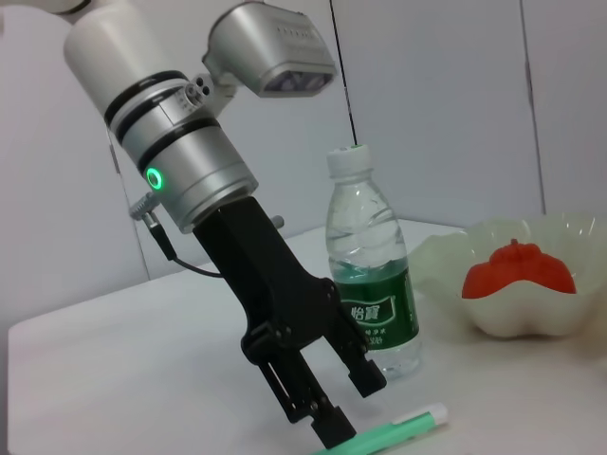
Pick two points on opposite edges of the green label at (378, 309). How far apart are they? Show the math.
Actual size ≈ 5.1 cm
Endpoints: (373, 282), (386, 348)
Apparent size = √((386 - 373)² + (348 - 282)²) = 67 px
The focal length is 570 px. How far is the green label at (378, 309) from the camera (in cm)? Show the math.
Distance from the camera = focal length · actual size / apparent size = 570 · 5.1 / 67 = 43.4 cm
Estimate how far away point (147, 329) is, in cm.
67.5
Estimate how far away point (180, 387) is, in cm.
50.7
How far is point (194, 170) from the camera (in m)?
0.327
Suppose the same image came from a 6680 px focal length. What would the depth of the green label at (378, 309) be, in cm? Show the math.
Distance from the camera = focal length · actual size / apparent size = 6680 · 5.1 / 67 = 508.5 cm
